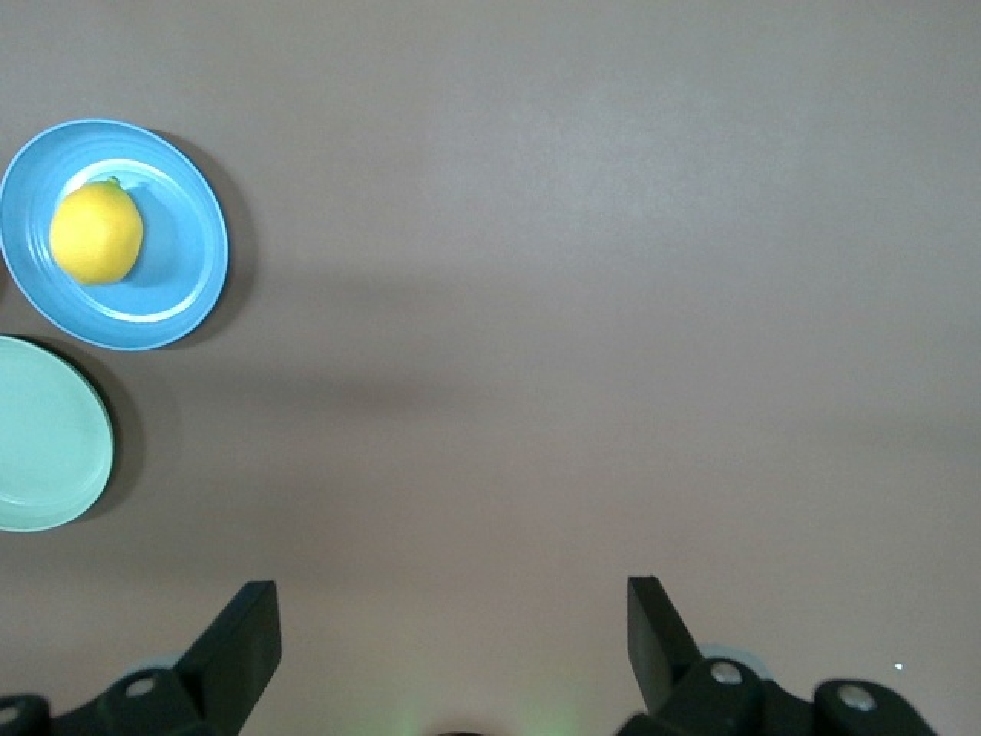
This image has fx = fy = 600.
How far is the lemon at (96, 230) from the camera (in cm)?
49.3
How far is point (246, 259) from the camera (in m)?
0.543
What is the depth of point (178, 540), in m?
0.611
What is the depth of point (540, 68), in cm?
50.3
